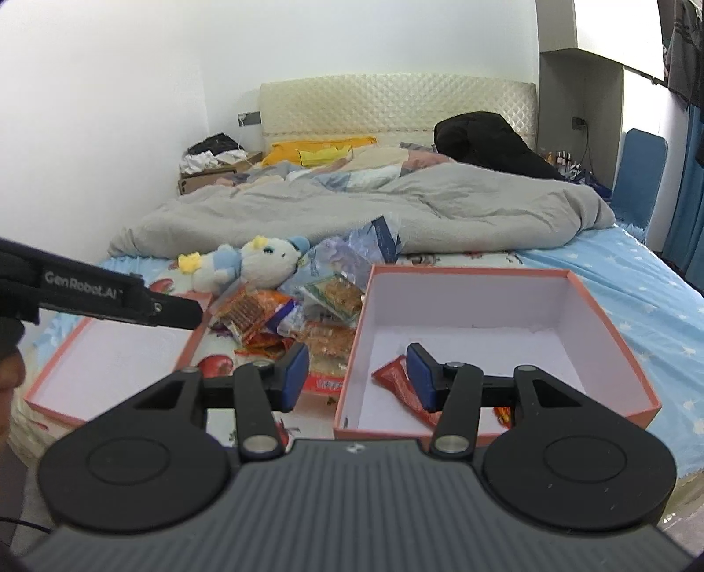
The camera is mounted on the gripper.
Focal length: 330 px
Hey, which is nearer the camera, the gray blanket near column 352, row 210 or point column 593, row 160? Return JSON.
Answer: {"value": "gray blanket near column 352, row 210"}
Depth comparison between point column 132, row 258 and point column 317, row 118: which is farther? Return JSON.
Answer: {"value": "point column 317, row 118"}
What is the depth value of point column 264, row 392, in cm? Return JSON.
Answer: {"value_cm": 8}
